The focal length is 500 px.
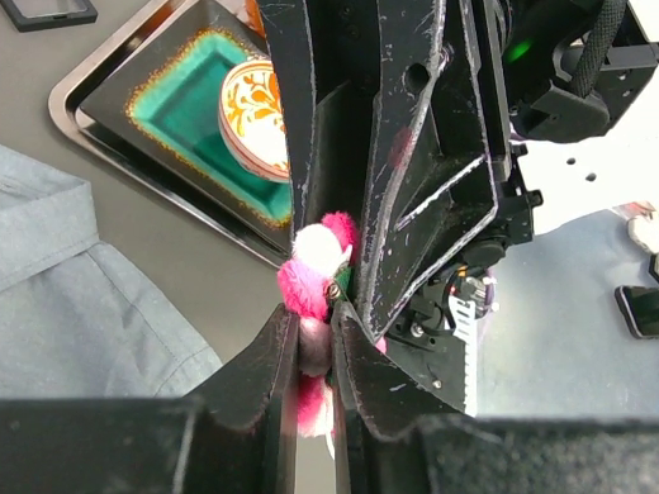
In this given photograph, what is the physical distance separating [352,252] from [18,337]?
10.31 inches

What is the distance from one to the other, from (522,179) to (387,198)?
285mm

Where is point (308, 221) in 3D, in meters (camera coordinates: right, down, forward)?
(-0.007, -0.009, 0.168)

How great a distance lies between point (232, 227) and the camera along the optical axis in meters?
0.419

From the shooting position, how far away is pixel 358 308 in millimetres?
146

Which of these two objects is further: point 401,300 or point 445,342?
point 445,342

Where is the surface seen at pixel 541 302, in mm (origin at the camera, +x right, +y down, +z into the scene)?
(257, 67, 607)

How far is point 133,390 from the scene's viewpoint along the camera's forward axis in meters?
0.303

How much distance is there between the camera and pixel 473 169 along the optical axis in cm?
17.7

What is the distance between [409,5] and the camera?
14.4cm

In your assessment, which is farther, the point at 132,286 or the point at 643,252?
the point at 643,252

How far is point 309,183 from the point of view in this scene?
170mm

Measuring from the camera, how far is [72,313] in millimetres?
319

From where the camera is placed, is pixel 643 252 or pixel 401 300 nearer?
pixel 401 300

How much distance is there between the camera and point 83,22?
43.3 cm

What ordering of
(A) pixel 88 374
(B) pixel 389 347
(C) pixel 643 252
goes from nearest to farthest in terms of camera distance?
(A) pixel 88 374, (B) pixel 389 347, (C) pixel 643 252

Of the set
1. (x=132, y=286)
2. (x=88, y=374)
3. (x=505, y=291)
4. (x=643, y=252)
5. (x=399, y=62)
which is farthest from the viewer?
(x=643, y=252)

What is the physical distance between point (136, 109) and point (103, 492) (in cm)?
42.5

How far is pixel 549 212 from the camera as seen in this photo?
391mm

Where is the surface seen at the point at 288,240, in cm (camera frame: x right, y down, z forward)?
(-3.6, -0.6, 42.7)

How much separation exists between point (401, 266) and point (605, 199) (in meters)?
0.295

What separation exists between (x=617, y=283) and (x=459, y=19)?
68.0 centimetres

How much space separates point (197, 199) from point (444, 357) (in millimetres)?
277
